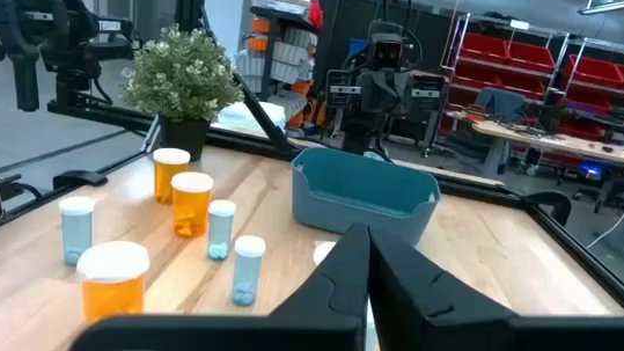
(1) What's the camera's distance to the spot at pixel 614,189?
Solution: Its depth is about 375 cm.
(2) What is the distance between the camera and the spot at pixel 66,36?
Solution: 71 cm, roughly.
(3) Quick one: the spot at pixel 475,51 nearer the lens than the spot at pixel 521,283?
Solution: no
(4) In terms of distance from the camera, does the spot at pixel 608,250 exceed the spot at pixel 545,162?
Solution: no
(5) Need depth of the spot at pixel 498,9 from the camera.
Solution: It's about 457 cm away.
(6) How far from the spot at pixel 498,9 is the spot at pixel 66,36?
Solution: About 511 cm.
